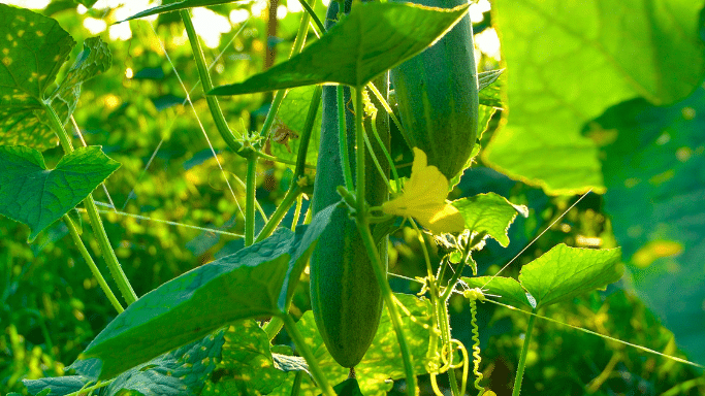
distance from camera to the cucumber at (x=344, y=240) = 0.52 m
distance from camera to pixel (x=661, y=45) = 0.34 m
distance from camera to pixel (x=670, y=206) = 0.28 m
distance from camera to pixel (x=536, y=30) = 0.33 m
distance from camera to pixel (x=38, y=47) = 0.72 m
